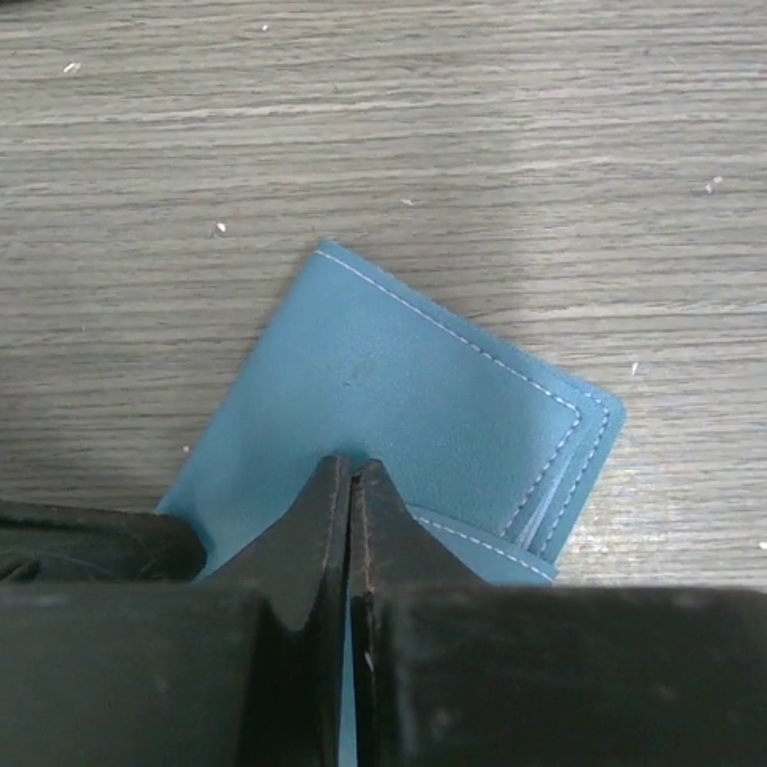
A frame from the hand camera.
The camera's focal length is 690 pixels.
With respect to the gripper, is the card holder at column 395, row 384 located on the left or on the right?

right

